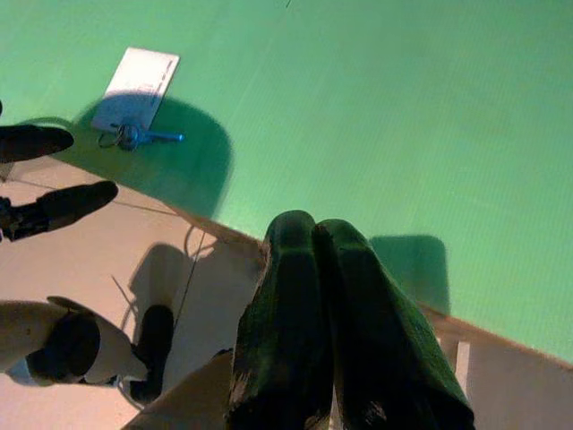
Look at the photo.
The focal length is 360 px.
Q1. i need the depth for point 204,71
Measure in mm. Tell me briefly.
A1. 277 mm from the camera.

Q2. what depth is point 352,171 at
Measure in mm. Tell me briefly.
A2. Somewhere near 235 mm.

Q3. Would you say point 429,26 or point 158,378 is farther from the camera? Answer in a sentence.
A3. Point 158,378 is further away.

